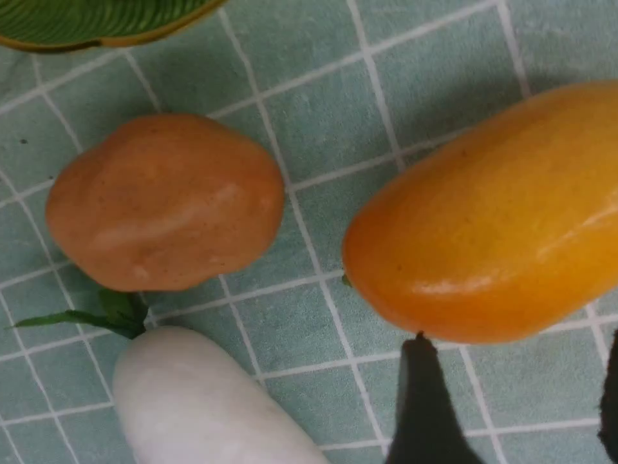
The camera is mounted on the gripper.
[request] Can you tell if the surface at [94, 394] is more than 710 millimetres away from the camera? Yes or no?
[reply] no
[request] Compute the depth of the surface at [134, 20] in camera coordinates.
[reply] The surface at [134, 20] lies at roughly 220 millimetres from the camera.
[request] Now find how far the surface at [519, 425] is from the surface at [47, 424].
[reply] The segment joining the surface at [47, 424] and the surface at [519, 425] has a length of 261 millimetres.
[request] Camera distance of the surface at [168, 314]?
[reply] Along the camera's viewing axis, the surface at [168, 314] is 284 millimetres out.
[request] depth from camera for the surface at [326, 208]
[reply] Along the camera's viewing axis, the surface at [326, 208] is 239 millimetres out.
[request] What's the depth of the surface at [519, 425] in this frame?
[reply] The camera is separated from the surface at [519, 425] by 231 millimetres.
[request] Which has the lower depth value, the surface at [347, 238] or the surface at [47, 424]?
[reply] Of the surface at [347, 238] and the surface at [47, 424], nearest the camera position is the surface at [347, 238].
